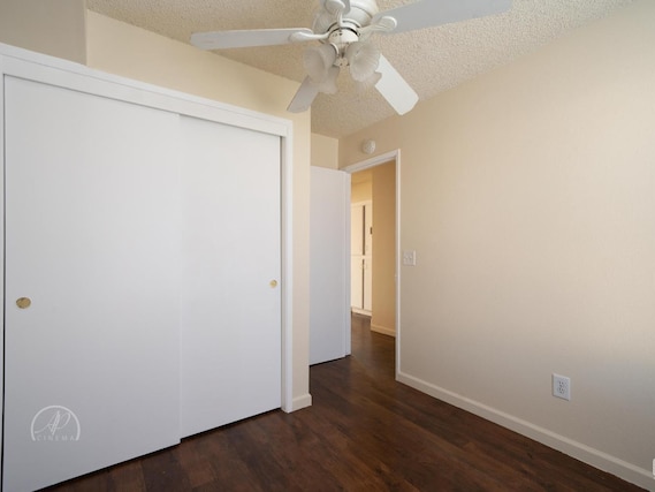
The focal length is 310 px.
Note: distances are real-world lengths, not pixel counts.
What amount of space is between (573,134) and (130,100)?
8.16ft

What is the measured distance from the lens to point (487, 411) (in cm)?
213

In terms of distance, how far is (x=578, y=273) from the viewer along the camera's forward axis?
5.68 ft

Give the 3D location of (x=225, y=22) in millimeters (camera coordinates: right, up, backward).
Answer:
(-552, 1207, -1670)

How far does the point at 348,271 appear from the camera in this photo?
3.45 meters

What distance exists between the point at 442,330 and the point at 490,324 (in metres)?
0.39

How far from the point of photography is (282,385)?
2262 mm

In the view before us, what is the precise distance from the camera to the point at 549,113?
1.85m

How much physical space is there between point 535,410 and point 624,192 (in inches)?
53.2

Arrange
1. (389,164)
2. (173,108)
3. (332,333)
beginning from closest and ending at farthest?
(173,108)
(332,333)
(389,164)

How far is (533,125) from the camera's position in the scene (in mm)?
1921

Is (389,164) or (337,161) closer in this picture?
(337,161)

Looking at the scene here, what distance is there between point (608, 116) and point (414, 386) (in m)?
2.25

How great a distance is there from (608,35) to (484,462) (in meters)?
2.38

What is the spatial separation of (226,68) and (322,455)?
2.44 m

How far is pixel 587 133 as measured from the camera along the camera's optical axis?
1.70m

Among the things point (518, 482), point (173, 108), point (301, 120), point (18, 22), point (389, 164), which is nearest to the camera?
point (18, 22)

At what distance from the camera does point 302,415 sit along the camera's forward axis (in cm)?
219

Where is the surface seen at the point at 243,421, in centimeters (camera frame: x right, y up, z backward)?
(-57, -120, -212)

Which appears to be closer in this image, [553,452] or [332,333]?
[553,452]

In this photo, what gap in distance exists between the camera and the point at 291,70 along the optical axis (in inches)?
84.8

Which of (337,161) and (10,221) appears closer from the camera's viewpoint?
(10,221)

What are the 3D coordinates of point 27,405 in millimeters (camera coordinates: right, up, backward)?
(-1427, -755, -1476)
